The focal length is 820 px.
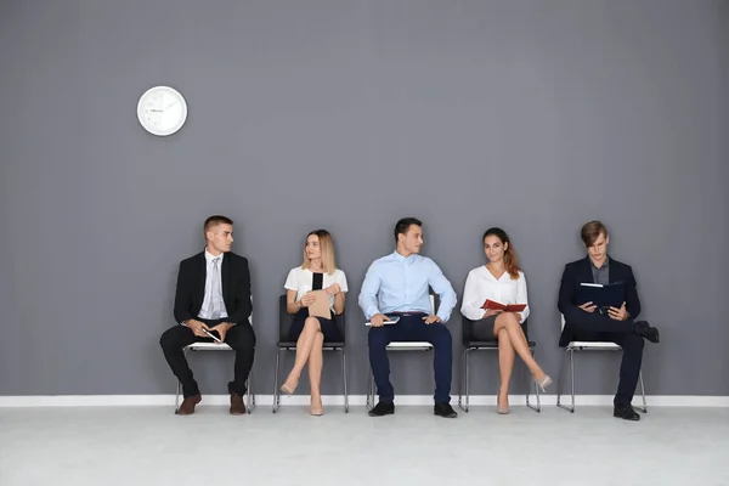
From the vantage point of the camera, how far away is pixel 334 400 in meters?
5.59

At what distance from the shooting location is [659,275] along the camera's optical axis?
5660 mm

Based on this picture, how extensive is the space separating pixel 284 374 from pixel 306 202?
1.20 m

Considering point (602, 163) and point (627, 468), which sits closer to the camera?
point (627, 468)

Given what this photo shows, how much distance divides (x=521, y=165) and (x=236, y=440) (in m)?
2.80

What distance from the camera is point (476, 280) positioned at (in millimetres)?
5484

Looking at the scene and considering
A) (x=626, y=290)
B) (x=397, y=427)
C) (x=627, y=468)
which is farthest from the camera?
(x=626, y=290)

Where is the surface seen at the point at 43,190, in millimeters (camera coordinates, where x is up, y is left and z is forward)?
(364, 2215, 5668)

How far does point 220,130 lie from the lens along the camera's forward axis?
18.8 feet

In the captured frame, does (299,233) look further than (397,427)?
Yes

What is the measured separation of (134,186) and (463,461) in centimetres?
320

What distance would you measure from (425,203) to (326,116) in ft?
3.04

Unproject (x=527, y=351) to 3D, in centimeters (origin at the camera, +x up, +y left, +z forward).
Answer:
(-68, -102, 513)

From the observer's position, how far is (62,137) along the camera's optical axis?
5.69 m

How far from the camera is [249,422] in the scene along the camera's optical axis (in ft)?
15.8

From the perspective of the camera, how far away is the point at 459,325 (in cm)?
566

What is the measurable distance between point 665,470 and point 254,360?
2.95 m

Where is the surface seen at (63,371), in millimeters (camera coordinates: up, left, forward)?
(-873, 2049, 5602)

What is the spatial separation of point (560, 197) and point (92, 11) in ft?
11.5

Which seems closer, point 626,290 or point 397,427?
point 397,427

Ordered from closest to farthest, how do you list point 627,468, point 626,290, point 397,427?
point 627,468 → point 397,427 → point 626,290

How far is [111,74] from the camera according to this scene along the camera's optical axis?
572 centimetres

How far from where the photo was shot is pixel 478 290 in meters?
5.46
